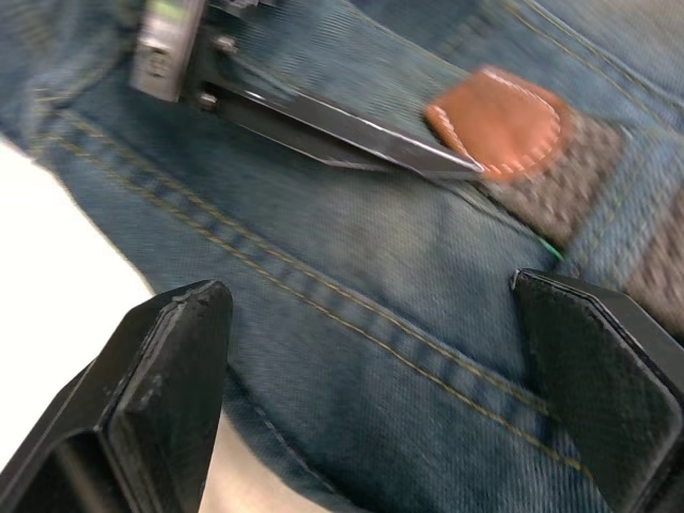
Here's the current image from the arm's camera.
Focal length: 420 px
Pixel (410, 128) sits 0.118 meters from the camera.
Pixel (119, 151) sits 0.121 meters from the camera.
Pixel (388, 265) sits 0.106 meters from the camera.
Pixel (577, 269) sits 0.100 meters from the camera.
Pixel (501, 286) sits 0.102 meters from the camera.
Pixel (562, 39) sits 0.136 meters from the camera.
